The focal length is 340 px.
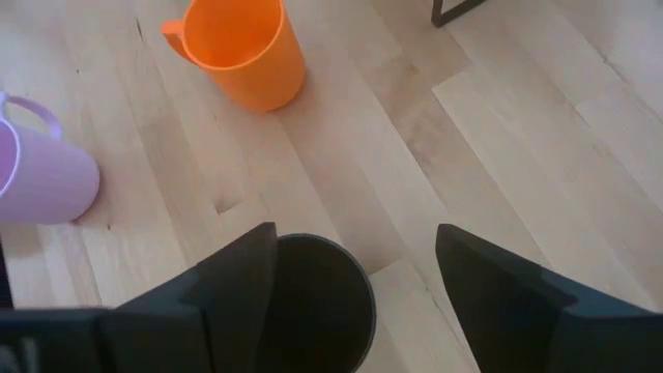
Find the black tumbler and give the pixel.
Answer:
(312,302)

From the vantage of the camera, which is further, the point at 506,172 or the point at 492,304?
the point at 506,172

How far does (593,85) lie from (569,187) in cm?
9.4

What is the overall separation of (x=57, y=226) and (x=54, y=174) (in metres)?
0.084

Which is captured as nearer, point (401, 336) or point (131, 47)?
point (401, 336)

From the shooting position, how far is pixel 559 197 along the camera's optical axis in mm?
270

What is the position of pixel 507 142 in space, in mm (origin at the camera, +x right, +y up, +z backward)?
(151, 38, -288)

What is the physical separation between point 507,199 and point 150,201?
33.0 centimetres

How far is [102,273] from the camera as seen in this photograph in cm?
32.3

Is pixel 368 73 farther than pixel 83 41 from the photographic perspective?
No

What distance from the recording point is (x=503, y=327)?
74 mm

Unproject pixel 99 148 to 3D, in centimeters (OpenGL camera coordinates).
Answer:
(-24.8, 4.0, -35.7)

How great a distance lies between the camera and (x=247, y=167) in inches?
12.71

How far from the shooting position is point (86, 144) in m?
0.361

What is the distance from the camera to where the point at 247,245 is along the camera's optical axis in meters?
0.084

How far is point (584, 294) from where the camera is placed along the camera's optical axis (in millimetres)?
63

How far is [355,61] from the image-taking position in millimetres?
330

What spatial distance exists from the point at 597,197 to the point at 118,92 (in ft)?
1.556
